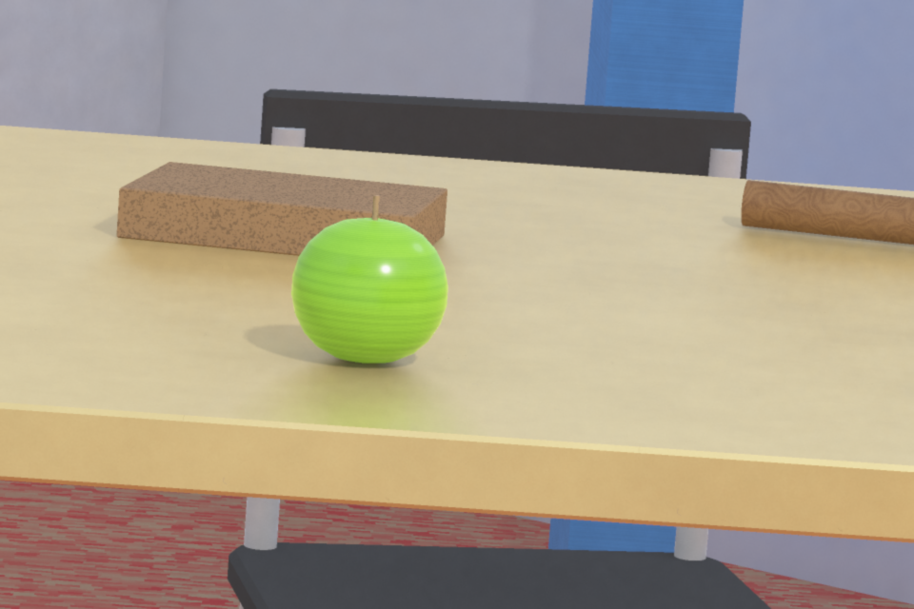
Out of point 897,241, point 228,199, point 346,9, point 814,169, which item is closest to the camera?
point 228,199

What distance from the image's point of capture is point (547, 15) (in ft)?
17.319

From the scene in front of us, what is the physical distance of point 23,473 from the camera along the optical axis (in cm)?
140.8

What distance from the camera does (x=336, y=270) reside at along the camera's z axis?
1.509 m

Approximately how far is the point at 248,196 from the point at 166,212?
0.134ft

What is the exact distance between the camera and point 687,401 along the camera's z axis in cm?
151.0

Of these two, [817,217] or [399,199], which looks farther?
[817,217]

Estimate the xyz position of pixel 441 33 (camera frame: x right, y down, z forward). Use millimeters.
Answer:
(-23, -391, 5382)

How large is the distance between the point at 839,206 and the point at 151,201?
0.391 metres

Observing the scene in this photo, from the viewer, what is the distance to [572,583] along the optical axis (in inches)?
123.07

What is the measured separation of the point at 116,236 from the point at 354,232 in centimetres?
31.9

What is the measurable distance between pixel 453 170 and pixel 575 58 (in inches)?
123.78

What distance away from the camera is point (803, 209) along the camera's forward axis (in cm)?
197.8

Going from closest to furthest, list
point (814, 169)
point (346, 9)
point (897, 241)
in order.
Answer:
point (897, 241) → point (814, 169) → point (346, 9)

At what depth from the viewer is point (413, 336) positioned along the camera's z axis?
1.519 meters

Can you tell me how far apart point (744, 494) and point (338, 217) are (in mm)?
423

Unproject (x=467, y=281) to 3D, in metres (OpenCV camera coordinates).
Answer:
(0.005, -0.011, 1.759)

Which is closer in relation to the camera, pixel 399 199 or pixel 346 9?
pixel 399 199

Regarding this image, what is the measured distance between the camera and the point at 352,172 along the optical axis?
6.870ft

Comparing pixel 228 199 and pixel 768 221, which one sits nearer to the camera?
pixel 228 199

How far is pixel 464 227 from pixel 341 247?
41.4cm

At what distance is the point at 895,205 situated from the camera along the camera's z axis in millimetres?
1969

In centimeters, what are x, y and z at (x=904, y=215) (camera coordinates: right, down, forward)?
(23.6, -4.7, 196.6)
